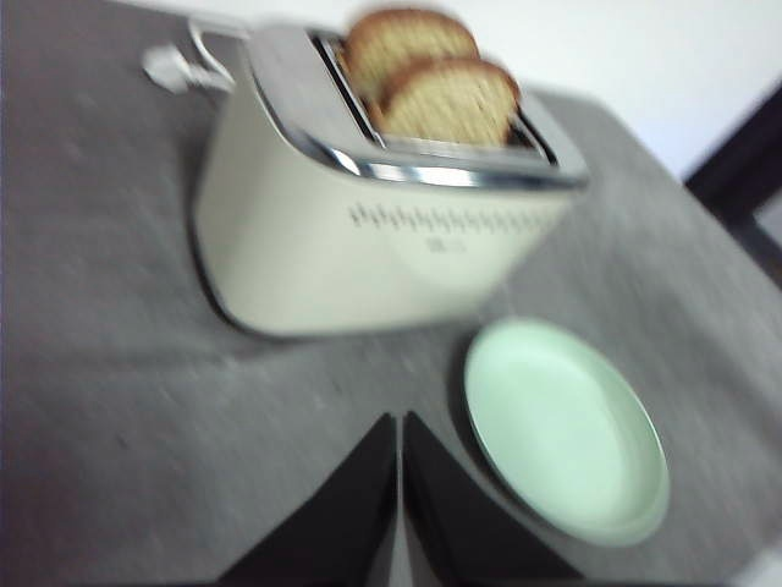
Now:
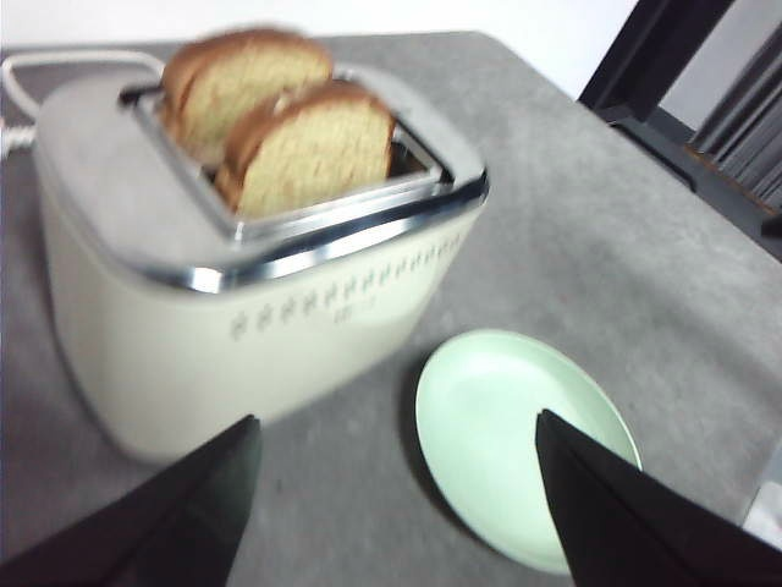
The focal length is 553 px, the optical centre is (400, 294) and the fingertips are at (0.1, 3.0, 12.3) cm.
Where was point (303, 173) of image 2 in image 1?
[435, 119]
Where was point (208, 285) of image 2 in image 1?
[349, 166]
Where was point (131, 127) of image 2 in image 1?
[316, 56]
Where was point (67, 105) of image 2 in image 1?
[276, 33]
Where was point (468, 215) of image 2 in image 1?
[562, 197]
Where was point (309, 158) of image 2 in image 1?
[444, 108]
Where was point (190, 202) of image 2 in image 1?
[348, 110]
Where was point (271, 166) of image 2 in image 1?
[413, 103]
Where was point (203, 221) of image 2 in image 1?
[355, 125]
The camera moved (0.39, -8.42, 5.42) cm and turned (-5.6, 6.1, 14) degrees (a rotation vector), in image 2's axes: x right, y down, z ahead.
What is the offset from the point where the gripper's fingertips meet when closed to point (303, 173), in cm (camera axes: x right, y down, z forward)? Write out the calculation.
Match in image 1: (435, 119)
Lens distortion: small
With the camera's turn undone = (435, 119) rotated by (5.6, -6.1, -14) degrees = (325, 61)
Parallax in y = 61 - 173 = -112 px
Pixels from centre = 61 - 294 = -233 px
Depth = (focal length * move down - pixels from centre * move ahead) / parallax = (553 * (-8.42) - (-233) * 5.42) / (-112) = (-4656.26 - (-1262.86)) / (-112) = -3393.4 / (-112) = 30.3 cm
Right of the camera = (x - centre x) * depth / focal length = (303 - 400) * 30.3 / 553 = -5.3 cm
Down from the camera = (y - centre y) * depth / focal length = (173 - 294) * 30.3 / 553 = -6.6 cm
From the fingertips = (right, down, depth) - fingertips = (-5.3, -6.6, 30.3) - (0.1, 3.0, 12.3) = (-5.4, -9.6, 18.0) cm
Between the fingers? no
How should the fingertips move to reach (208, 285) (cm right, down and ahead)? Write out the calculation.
Match in image 1: (349, 166)
Lens distortion: small
With the camera's turn undone = (349, 166) rotated by (5.6, -6.1, -14) degrees = (249, 129)
Parallax in y = 129 - 285 = -156 px
Pixels from centre = 129 - 294 = -165 px
Depth = (focal length * move down - pixels from centre * move ahead) / parallax = (553 * (-8.42) - (-165) * 5.42) / (-156) = (-4656.26 - (-894.3)) / (-156) = -3761.96 / (-156) = 24.1 cm
Right of the camera = (x - centre x) * depth / focal length = (208 - 400) * 24.1 / 553 = -8.4 cm
Down from the camera = (y - centre y) * depth / focal length = (285 - 294) * 24.1 / 553 = -0.4 cm
From the fingertips = (right, down, depth) - fingertips = (-8.4, -0.4, 24.1) - (0.1, 3.0, 12.3) = (-8.5, -3.4, 11.8) cm
Between the fingers? no
